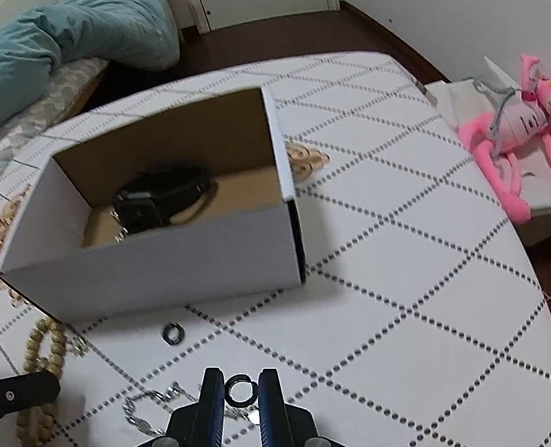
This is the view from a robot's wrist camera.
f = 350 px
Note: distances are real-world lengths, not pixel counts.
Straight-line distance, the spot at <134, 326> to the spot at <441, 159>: 26.3 centimeters.
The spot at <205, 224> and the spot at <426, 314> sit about 13.0 centimeters from each other.
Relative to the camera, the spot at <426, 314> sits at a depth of 17.9 centimeters.
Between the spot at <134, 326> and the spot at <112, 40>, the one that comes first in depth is the spot at <134, 326>.
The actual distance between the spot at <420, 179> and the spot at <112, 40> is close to 92.5 centimeters.
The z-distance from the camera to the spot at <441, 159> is 25.9 centimeters.
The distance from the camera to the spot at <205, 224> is 15.3 centimeters.
